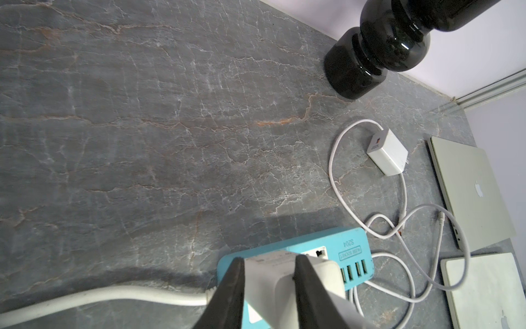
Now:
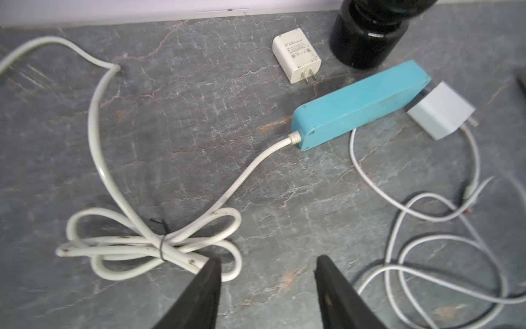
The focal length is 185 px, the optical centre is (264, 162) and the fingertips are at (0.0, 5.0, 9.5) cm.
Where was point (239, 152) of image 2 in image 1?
[233, 142]
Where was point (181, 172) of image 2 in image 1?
[152, 150]
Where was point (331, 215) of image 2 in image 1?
[316, 227]
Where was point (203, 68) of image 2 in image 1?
[197, 29]
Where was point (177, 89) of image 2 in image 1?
[158, 39]
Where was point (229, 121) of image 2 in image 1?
[224, 103]
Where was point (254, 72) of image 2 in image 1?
[256, 60]
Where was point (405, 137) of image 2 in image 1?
[369, 165]
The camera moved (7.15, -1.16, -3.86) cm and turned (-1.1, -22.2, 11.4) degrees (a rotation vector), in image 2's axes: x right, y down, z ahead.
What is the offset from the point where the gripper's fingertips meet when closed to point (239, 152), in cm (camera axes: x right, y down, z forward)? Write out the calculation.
In image 1: (233, 142)
Lens distortion: small
Corrected for the turn = (233, 142) rotated by (1.1, 22.2, -11.4) degrees = (301, 138)
Shift in x = 301 - 239 = 62 px
Pixels from centre = 301 - 264 = 37 px
Depth = (focal length · move right - pixels from centre · move ahead) / shift = (185 · 7.15 - 37 · (-3.86)) / 62 = (1322.75 - (-142.82)) / 62 = 1465.57 / 62 = 23.6 cm
Right of the camera = (x - centre x) · depth / focal length = (239 - 264) · 23.6 / 185 = -3.2 cm
Down from the camera = (y - centre y) · depth / focal length = (152 - 162) · 23.6 / 185 = -1.3 cm
From the fingertips = (right, down, depth) - fingertips = (-3.2, -1.3, 23.6) - (0.0, 5.0, 9.5) = (-3.2, -6.3, 14.1) cm
Between the fingers? no
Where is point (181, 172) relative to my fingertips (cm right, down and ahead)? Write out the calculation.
In image 1: (152, 150)
Lens distortion: small
Corrected for the turn = (152, 150) rotated by (1.1, 22.2, -11.4) degrees = (234, 161)
Shift in x = 234 - 181 = 53 px
Pixels from centre = 234 - 264 = -30 px
Depth = (focal length · move right - pixels from centre · move ahead) / shift = (185 · 7.15 - (-30) · (-3.86)) / 53 = (1322.75 - 115.8) / 53 = 1206.95 / 53 = 22.8 cm
Right of the camera = (x - centre x) · depth / focal length = (181 - 264) · 22.8 / 185 = -10.2 cm
Down from the camera = (y - centre y) · depth / focal length = (172 - 162) · 22.8 / 185 = 1.2 cm
From the fingertips = (right, down, depth) - fingertips = (-10.2, 1.2, 22.8) - (0.0, 5.0, 9.5) = (-10.2, -3.8, 13.3) cm
Between the fingers? no
